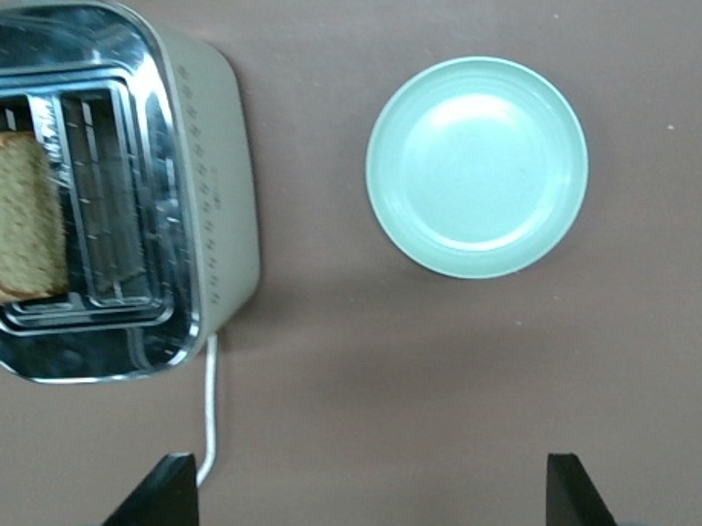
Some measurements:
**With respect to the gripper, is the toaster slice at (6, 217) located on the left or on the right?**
left

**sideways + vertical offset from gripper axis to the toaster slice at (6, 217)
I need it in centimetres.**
24.1 cm to the left and 5.9 cm up

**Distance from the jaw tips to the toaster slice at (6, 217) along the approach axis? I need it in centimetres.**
~20.5 cm

